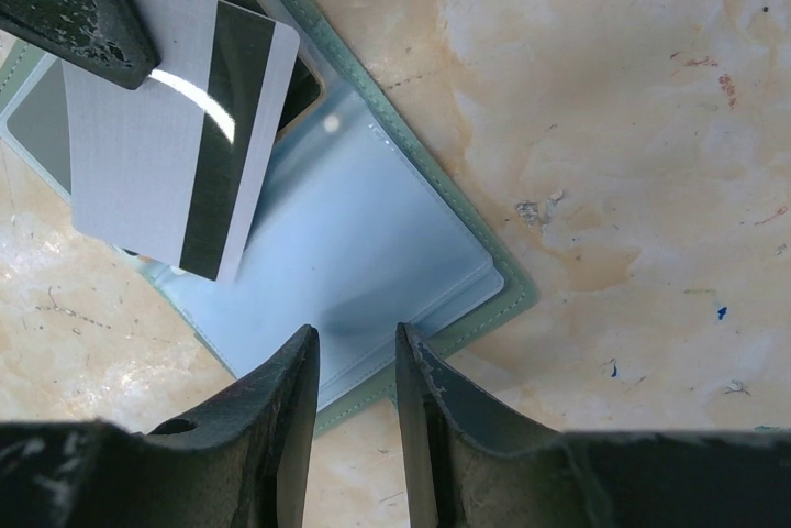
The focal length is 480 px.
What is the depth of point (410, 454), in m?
0.105
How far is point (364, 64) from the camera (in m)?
0.132
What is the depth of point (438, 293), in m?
0.145
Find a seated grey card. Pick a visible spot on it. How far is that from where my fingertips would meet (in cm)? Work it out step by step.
Where the fingertips would meet: pixel (356, 333), depth: about 14.9 cm
Seated grey card: pixel (169, 147), depth: about 13.0 cm
Forward = object depth - fingertip depth = 13.0 - 14.9 = -1.9 cm
Right of the fingertips: about -5.1 cm
Down from the fingertips: about -5.3 cm
Total distance = sqrt(forward^2 + right^2 + down^2) = sqrt((-1.9)^2 + (-5.1)^2 + (-5.3)^2) = 7.6 cm
